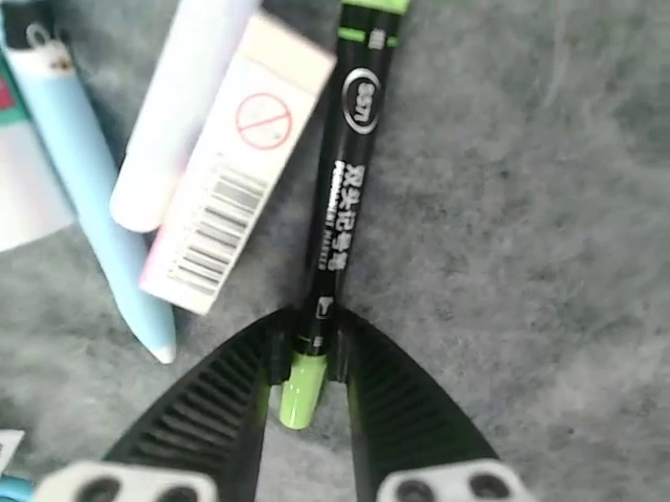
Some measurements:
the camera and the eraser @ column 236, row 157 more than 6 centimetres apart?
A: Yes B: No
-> A
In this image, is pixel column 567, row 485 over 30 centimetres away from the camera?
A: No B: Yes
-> A
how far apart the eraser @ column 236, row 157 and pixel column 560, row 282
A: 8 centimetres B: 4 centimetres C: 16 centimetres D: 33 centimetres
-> A
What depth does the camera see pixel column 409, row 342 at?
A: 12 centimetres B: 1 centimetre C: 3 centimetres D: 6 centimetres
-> A
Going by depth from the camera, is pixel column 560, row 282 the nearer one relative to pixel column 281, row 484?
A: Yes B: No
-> A
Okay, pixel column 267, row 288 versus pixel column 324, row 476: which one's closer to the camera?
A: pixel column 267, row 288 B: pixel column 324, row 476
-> A
